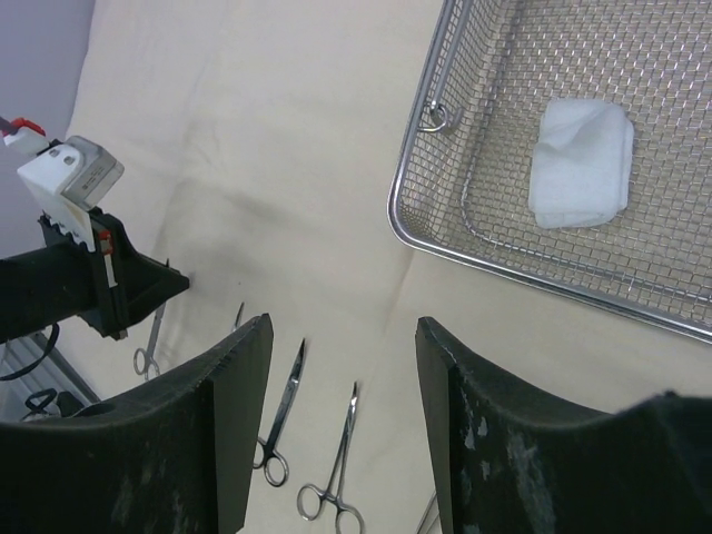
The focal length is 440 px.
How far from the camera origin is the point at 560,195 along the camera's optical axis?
256mm

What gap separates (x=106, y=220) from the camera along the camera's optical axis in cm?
31.8

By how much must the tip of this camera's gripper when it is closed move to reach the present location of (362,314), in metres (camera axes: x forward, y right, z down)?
(0.189, 0.008, 0.015)

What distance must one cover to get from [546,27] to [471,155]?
0.091 m

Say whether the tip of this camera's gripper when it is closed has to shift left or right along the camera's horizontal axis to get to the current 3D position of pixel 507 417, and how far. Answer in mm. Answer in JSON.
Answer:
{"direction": "right", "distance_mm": 27}

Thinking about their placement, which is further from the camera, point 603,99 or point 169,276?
point 169,276

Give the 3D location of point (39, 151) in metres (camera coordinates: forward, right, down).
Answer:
(0.297, -0.221, -0.082)

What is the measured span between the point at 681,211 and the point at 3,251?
80.4 centimetres

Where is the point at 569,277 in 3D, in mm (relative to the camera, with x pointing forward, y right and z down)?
(262, 126, 4)

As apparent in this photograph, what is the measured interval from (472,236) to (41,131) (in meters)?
0.305

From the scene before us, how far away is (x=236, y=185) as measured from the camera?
1.377 ft

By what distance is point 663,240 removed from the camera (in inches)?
9.38

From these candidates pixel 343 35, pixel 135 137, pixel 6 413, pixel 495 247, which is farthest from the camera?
pixel 6 413

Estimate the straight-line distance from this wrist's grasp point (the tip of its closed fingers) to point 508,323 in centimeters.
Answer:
16.6

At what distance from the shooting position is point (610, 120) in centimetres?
24.5

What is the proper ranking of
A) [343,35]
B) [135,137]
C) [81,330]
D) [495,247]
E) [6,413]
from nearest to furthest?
[495,247] → [343,35] → [135,137] → [81,330] → [6,413]

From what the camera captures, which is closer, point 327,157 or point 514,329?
point 514,329

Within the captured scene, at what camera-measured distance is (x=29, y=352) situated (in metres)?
0.640

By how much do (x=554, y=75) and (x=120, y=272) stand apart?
342mm

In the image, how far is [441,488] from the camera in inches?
4.07

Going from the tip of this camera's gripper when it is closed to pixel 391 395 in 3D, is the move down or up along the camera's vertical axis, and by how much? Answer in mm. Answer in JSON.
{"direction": "down", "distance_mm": 73}

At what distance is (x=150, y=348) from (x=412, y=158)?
0.378m

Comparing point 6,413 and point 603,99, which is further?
point 6,413

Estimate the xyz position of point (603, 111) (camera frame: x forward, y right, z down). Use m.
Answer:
(0.247, 0.140, -0.091)

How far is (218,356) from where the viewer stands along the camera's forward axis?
0.345ft

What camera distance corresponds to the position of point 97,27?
1.903 feet

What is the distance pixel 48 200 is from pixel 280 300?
18.5 cm
